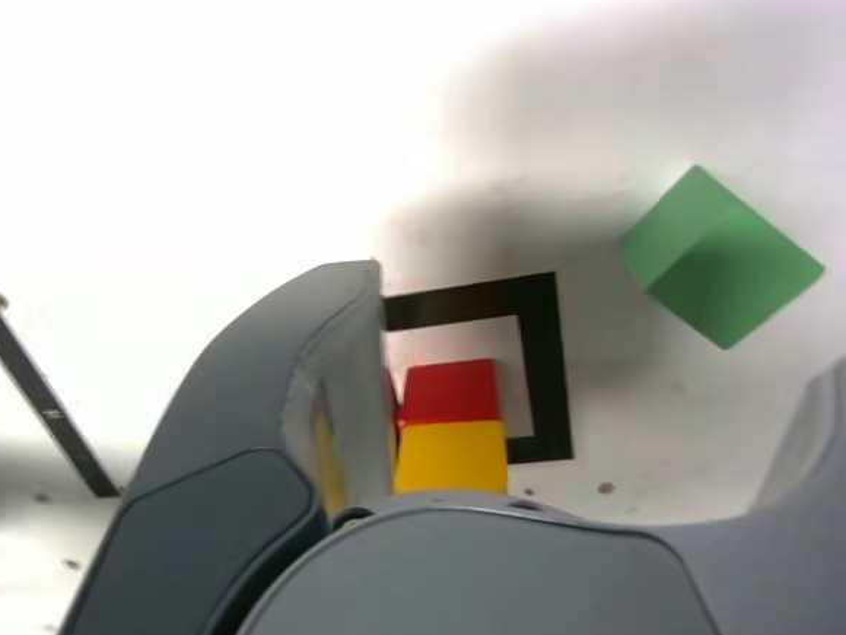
Q: How far from the camera would you say the green cube located at column 702, row 251 is? In mm, please. Answer in JSON.
A: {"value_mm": 182}
Q: 30 mm of clearance, enough for the green cube located at column 702, row 251? Answer in JSON.
A: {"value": false}
